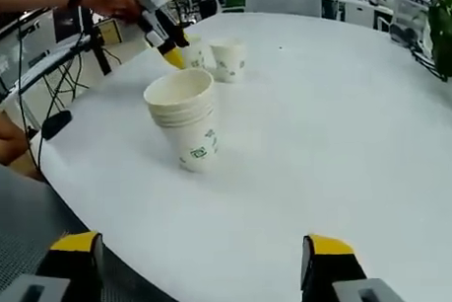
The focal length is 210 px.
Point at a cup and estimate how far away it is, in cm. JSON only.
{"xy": [229, 50], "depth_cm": 36.2}
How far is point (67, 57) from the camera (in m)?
0.46
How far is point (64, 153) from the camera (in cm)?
36.0
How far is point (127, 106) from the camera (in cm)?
43.8
